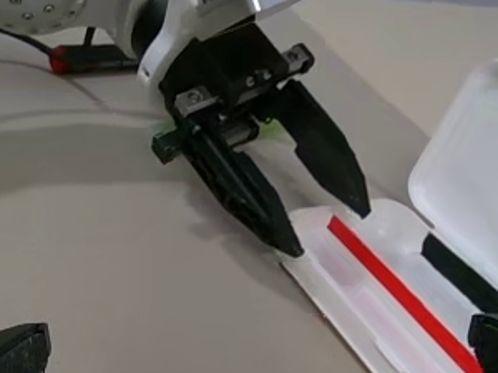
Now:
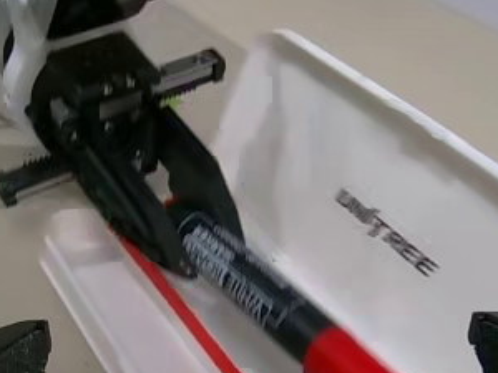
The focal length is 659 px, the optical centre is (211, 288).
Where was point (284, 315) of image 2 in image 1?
moved
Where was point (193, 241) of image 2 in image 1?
moved
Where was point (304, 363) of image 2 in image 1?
moved
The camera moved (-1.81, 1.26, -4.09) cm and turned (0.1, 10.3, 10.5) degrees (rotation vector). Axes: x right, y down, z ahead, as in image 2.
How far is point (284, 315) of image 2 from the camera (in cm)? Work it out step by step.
Match in image 1: it moved, so can't triangulate
Estimated depth ~ 26.1 cm
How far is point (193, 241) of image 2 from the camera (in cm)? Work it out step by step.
Match in image 1: it moved, so can't triangulate
Estimated depth ~ 28.4 cm
